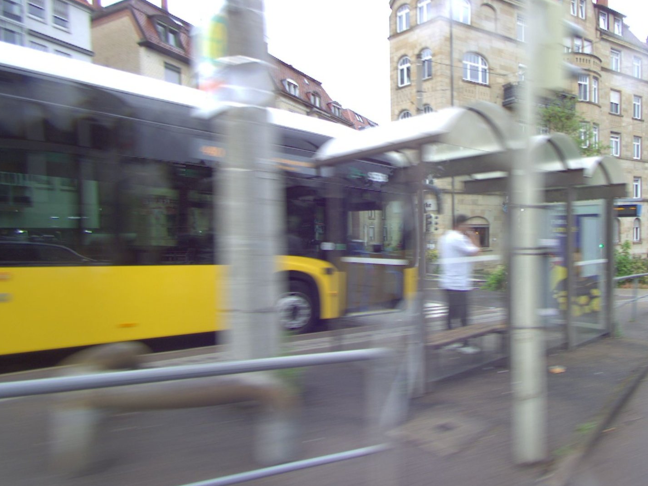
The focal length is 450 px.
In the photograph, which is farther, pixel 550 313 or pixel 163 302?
pixel 163 302

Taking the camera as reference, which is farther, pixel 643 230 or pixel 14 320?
pixel 643 230

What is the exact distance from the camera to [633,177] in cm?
3688

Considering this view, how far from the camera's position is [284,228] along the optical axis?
145 inches

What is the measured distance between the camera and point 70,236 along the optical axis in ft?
16.7

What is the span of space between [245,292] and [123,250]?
242 centimetres

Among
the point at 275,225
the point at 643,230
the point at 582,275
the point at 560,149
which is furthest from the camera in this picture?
the point at 643,230

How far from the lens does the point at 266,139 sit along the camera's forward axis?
12.1 feet

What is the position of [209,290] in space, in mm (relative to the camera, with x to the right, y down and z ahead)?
(-1452, 587, 5909)

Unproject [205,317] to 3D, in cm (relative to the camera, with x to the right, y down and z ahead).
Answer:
(-150, 91, 589)

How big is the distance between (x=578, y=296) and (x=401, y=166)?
12.3ft

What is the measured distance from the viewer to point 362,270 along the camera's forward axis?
8635mm

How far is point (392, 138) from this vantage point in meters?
4.23

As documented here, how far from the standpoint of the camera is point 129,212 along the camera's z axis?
17.9 feet

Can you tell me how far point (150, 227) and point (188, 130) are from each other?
124 centimetres

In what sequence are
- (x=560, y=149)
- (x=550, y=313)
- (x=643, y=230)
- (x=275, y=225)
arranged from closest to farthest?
(x=550, y=313) < (x=275, y=225) < (x=560, y=149) < (x=643, y=230)

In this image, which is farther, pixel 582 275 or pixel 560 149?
pixel 582 275

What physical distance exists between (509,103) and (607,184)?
4957 mm

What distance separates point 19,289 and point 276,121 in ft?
10.6

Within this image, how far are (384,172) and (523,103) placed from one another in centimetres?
517

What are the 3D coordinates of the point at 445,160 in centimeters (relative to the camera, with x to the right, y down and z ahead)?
(154, -100, 551)

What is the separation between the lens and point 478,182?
22.1ft

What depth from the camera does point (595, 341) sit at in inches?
226
